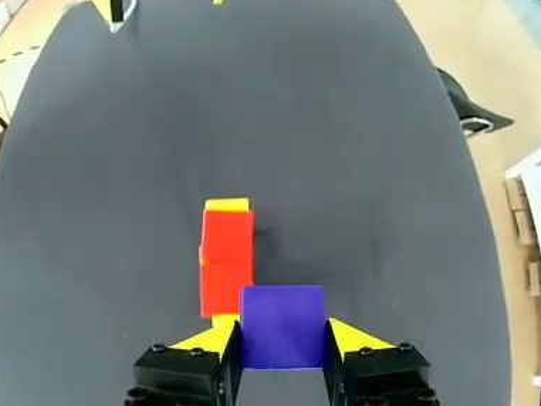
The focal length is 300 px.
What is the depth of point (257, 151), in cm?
31.8
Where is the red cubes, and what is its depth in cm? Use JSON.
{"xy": [226, 260], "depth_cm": 16.0}
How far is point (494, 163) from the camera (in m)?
1.383
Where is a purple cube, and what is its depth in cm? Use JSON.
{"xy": [284, 327], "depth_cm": 11.8}
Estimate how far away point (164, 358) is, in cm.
8.5
